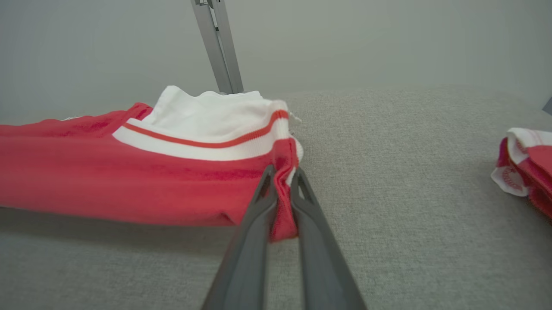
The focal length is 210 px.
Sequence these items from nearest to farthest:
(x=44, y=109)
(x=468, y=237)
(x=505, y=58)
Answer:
(x=468, y=237) < (x=505, y=58) < (x=44, y=109)

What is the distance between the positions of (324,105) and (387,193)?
6.17 inches

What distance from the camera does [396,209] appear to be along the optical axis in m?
0.158

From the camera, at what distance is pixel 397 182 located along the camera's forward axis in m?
0.176

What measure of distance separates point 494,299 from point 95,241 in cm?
27.6

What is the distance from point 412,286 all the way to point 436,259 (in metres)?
0.025

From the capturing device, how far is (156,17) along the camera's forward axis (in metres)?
0.529

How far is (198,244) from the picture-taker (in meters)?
0.153

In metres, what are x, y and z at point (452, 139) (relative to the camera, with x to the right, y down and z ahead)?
(0.178, -0.013, 0.209)

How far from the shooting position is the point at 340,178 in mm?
186

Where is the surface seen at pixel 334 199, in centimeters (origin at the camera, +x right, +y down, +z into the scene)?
(4.7, 3.8, 17.1)

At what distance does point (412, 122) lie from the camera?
235mm

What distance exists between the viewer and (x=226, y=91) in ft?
2.127

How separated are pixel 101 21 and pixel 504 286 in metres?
0.842

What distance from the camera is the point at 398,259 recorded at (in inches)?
5.25

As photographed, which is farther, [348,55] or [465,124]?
[348,55]

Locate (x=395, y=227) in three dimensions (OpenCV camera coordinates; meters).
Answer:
(0.085, 0.053, 0.149)

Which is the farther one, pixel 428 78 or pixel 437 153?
pixel 428 78

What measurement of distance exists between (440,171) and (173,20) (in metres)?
0.639

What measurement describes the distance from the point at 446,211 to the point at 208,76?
627 millimetres

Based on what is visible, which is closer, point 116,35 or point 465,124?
point 465,124

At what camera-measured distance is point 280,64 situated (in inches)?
23.08

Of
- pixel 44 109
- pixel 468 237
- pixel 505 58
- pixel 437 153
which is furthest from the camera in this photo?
pixel 44 109
